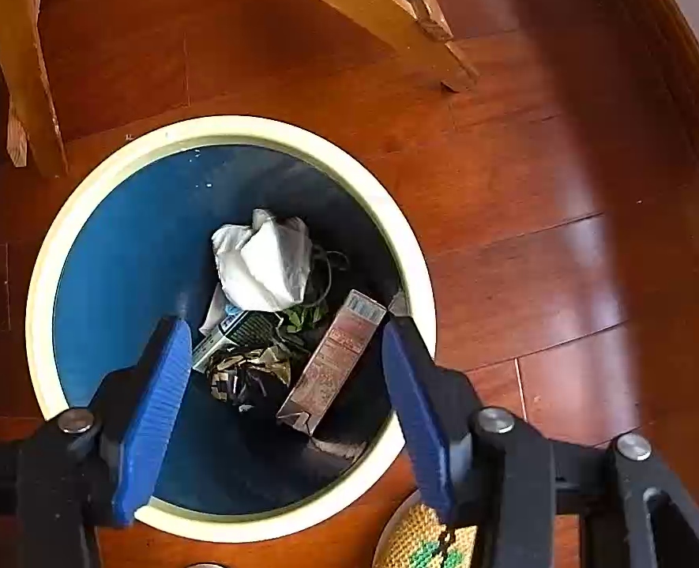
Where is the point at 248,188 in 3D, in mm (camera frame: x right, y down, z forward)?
(-70, -66, 326)

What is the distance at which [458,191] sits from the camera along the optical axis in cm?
48.4

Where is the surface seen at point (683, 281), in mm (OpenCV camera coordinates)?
(380, 17, 454)

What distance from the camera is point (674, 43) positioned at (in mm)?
424

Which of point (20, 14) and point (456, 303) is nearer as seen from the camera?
point (20, 14)

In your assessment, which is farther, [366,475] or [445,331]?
[445,331]

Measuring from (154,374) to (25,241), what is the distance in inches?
22.12

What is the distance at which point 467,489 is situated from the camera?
7.8cm

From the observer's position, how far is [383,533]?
0.449 metres

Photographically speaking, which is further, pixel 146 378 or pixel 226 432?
pixel 226 432

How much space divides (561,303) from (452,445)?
43.7cm

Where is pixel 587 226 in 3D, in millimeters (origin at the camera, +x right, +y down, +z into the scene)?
(256, -51, 471)

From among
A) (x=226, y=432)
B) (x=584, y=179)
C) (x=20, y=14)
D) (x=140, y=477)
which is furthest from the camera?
(x=584, y=179)

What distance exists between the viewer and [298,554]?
1.532 ft

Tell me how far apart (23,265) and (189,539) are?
0.393m

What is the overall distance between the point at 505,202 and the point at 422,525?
1.083 ft

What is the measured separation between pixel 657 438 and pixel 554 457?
1.658ft

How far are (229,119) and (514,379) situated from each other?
1.230 feet

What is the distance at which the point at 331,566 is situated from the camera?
0.463m

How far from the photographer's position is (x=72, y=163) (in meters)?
0.516

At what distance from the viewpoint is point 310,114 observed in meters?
0.501

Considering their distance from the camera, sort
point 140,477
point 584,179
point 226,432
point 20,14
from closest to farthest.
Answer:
1. point 140,477
2. point 20,14
3. point 226,432
4. point 584,179

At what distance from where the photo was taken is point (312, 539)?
467mm
